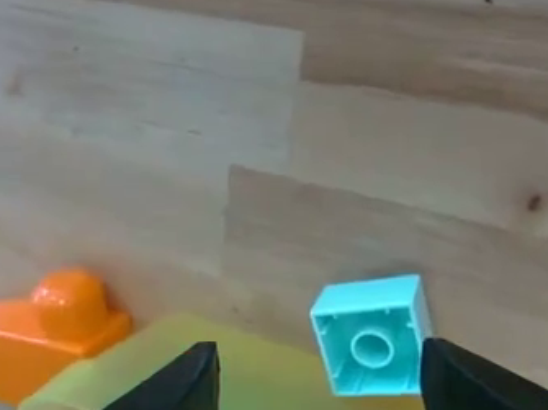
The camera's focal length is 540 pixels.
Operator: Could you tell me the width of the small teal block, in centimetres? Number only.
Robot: 3.3
